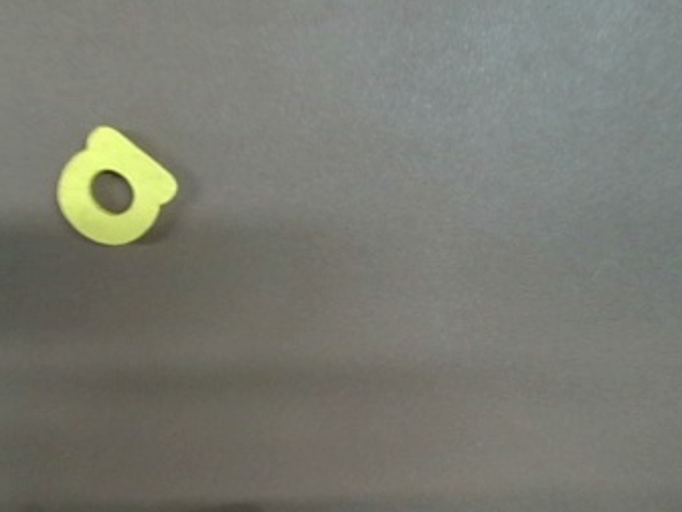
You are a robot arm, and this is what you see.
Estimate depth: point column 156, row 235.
about 0.194 meters

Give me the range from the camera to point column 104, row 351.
about 0.196 meters

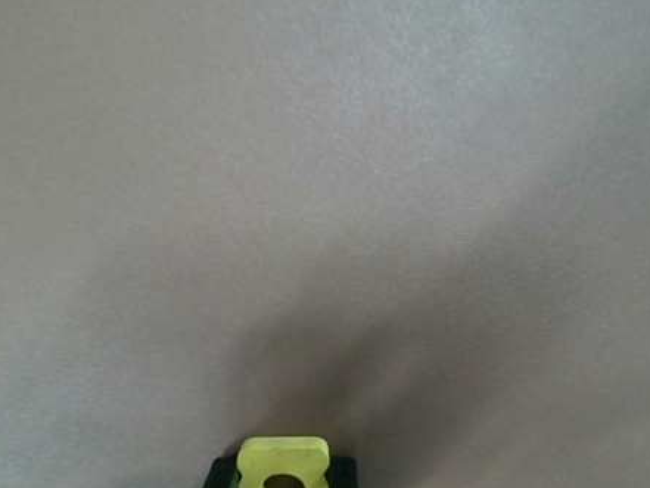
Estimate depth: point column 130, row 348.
about 0.152 meters

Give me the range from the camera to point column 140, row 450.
about 0.154 meters

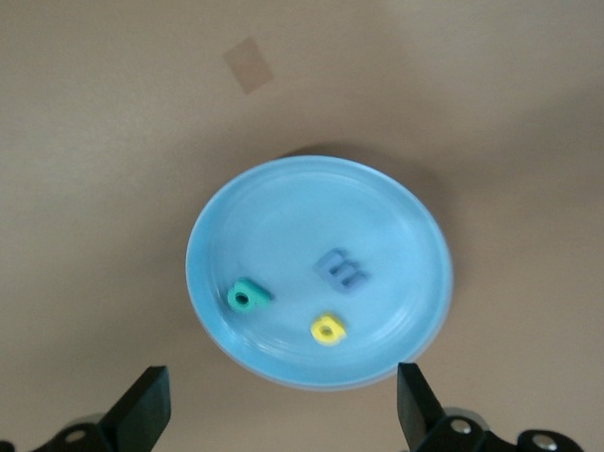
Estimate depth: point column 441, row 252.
about 0.271 meters

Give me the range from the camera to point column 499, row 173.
about 0.266 meters

